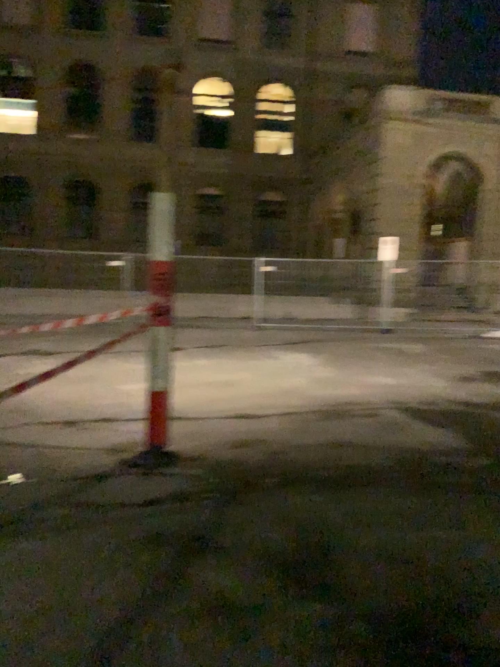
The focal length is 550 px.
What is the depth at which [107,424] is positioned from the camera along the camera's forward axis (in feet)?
16.3

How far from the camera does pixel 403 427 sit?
16.3ft

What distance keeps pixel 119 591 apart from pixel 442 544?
1625mm

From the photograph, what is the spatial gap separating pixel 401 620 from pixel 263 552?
761mm

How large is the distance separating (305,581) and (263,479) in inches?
51.0

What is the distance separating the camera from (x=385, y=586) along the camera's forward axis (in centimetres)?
247

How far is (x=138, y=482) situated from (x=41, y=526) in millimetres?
777

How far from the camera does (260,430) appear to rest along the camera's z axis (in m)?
4.96

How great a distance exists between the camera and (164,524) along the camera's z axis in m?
3.07

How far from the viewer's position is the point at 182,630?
2.15 metres

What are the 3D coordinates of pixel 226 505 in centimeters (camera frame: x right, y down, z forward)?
(-13, 108, 333)

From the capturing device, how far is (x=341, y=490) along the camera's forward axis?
361cm

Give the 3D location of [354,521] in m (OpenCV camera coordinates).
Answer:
(0.59, 1.10, 3.13)

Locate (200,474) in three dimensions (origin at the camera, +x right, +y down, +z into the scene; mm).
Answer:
(-339, 1035, 3883)

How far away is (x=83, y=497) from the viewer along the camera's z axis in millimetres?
3406

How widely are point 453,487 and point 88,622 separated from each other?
97.9 inches

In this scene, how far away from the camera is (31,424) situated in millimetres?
4828
